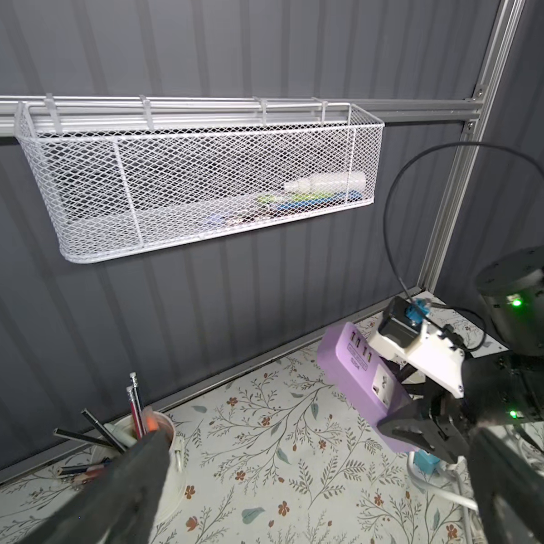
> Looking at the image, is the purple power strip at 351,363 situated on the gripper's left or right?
Right, as far as I can tell.
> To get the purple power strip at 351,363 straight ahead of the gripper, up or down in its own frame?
Move down.
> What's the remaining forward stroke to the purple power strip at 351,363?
Approx. 18.3cm.
